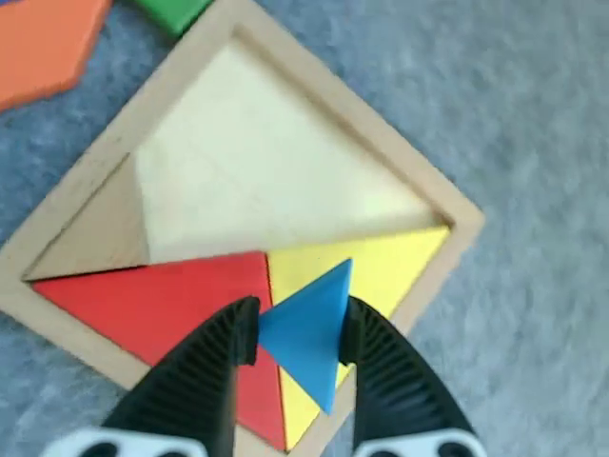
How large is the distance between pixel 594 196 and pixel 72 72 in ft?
0.671

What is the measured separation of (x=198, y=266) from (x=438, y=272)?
86mm

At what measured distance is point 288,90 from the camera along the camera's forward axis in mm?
147

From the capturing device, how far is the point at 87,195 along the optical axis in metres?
0.126

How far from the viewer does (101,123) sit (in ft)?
0.441

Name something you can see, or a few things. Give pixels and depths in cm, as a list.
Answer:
- light-blue triangle [307,338]: 10.8 cm
- red triangle [163,306]: 13.2 cm
- tan triangle [94,233]: 12.6 cm
- yellow triangle [391,262]: 15.3 cm

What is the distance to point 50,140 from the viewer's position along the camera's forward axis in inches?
5.15

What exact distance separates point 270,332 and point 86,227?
0.209ft

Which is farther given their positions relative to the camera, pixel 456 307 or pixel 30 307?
pixel 456 307

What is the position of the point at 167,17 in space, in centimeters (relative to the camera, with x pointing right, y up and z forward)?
(-4.4, 6.4, 13.0)

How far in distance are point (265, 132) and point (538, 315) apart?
136 mm

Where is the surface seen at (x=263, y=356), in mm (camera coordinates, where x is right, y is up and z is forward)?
(-17, -42, 140)

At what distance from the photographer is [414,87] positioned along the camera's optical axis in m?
0.163

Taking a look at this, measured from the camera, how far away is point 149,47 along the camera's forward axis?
13.7 cm

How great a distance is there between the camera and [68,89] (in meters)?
0.128

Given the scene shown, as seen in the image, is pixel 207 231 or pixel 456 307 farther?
pixel 456 307

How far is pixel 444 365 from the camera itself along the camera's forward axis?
6.75 inches

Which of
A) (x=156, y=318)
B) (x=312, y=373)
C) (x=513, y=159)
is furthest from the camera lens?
(x=513, y=159)
